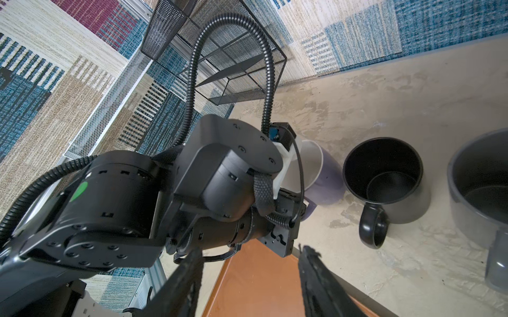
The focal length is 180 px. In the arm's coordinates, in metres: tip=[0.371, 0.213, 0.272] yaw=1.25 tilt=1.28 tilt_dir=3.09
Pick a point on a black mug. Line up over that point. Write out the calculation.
Black mug: pixel (383, 165)
Going straight down, the gripper lands at: (375, 294)
Gap right in the image ≈ 0.080 m
Gap up in the image ≈ 0.142 m
Image right, in the arm's axes = (cos(yaw), sin(yaw)) = (cos(1.25), sin(1.25)) = (0.315, 0.949)
Image up, in the arm's axes = (-sin(yaw), cos(yaw)) = (-0.949, 0.315)
Move = gap right × image right + gap up × image up = 0.080 × (0.315, 0.949) + 0.142 × (-0.949, 0.315) = (-0.110, 0.121) m
Target = tip + move = (0.371, 0.213) + (-0.110, 0.121) = (0.261, 0.334) m
Length of the move = √((-0.110)² + 0.121²) = 0.164 m
Lined up already (within 0.02 m)? 0.164 ≥ 0.02, so no
